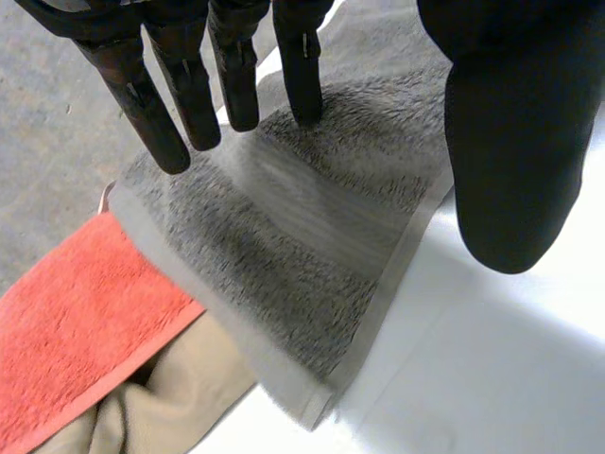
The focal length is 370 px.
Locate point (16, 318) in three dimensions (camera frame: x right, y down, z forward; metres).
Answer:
(-0.161, 0.049, 0.206)

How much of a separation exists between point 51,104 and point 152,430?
49.4cm

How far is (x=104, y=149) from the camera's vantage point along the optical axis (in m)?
0.544

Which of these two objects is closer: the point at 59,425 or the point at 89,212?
the point at 59,425

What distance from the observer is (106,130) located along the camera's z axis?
539 millimetres

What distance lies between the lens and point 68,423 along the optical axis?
181mm

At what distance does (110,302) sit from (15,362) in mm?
54

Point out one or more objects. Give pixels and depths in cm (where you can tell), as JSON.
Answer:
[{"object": "orange towel", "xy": [77, 321], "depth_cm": 20.4}, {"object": "grey towel", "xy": [284, 255]}, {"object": "bare white tabletop", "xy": [472, 378]}, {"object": "crumpled beige cloth", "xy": [161, 396], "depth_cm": 18.7}]

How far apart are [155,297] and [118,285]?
0.026 metres

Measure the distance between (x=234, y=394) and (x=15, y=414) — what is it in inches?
4.31

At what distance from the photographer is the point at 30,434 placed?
17.9 cm

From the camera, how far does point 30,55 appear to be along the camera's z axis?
474mm

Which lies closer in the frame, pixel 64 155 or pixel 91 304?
pixel 91 304

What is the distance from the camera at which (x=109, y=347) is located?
0.641 ft

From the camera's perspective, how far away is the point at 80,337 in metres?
0.200

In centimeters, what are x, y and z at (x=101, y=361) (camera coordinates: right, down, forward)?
(-10.6, 6.9, 19.3)

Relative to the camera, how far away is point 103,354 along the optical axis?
0.638 ft

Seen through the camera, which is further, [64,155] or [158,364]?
[64,155]
